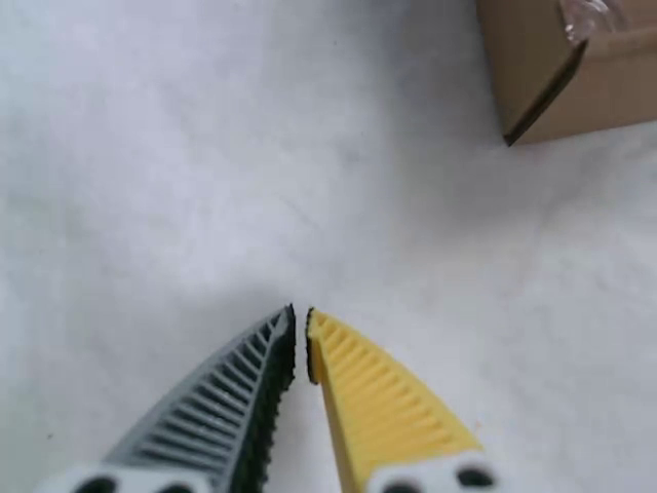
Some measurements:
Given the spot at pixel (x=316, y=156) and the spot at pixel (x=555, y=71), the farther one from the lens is the spot at pixel (x=316, y=156).
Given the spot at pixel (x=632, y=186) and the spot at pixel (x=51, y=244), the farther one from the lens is the spot at pixel (x=51, y=244).
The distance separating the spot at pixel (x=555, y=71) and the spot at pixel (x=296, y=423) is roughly 129 mm.
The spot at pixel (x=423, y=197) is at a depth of 167 mm.
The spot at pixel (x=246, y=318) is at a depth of 170 mm.
